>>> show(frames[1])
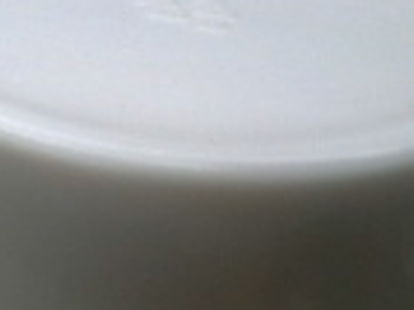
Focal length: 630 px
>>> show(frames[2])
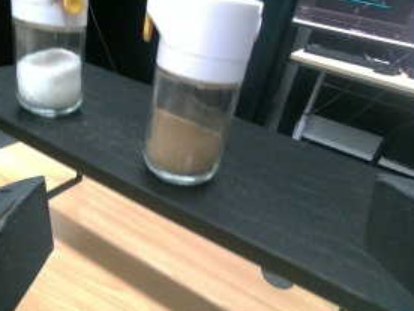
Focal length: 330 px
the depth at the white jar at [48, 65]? 25.4 cm
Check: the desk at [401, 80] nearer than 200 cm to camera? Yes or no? Yes
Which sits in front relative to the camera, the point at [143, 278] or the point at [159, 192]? The point at [159, 192]
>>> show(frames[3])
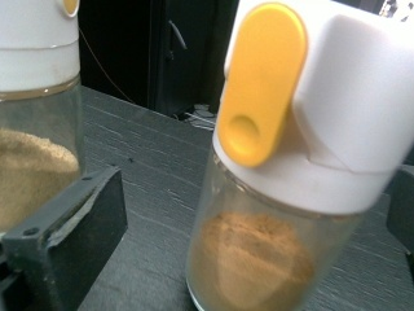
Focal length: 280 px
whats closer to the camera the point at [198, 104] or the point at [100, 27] The point at [100, 27]
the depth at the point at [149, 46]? 172.0 cm
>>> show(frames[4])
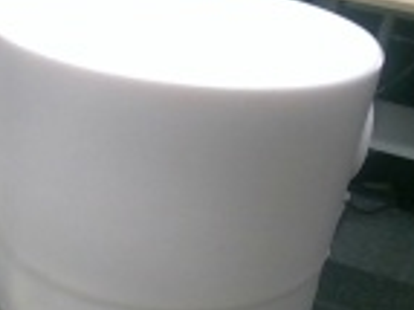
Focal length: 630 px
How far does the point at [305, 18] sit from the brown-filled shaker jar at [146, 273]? 5.1 cm
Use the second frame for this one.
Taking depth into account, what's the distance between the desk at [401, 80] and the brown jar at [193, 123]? 151.6 cm
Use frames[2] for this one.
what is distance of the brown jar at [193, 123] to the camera 19.9 cm
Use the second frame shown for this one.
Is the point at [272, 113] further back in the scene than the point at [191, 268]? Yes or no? Yes
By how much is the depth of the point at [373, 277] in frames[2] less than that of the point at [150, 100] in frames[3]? 177.2 cm
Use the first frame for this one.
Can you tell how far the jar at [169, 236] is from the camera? 4.5 cm
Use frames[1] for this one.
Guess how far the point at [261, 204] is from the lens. 4.5 cm
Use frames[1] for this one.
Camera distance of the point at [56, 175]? 4.4 cm
